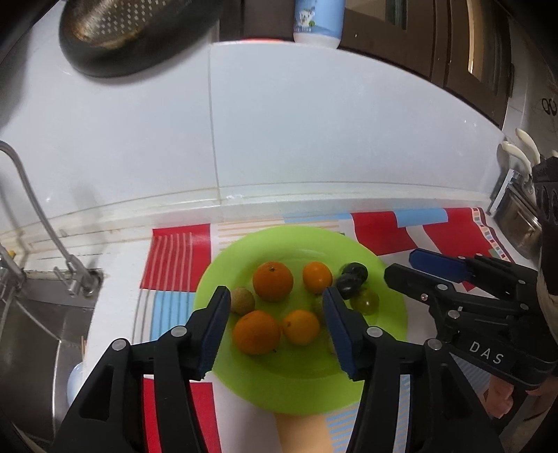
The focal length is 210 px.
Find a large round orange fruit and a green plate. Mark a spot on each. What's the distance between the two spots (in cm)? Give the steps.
Large round orange fruit: pixel (272, 279), depth ~ 19.8 cm
Green plate: pixel (295, 379), depth ~ 14.9 cm
Gap across the image ~ 8.2 cm
Depth gap = 19.8 - 14.9 = 4.9 cm
Total distance = sqrt(gap across the image**2 + depth gap**2) = sqrt(8.2**2 + 4.9**2) = 9.6 cm
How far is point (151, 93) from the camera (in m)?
0.165
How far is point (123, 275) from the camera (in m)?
0.228
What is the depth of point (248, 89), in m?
0.188
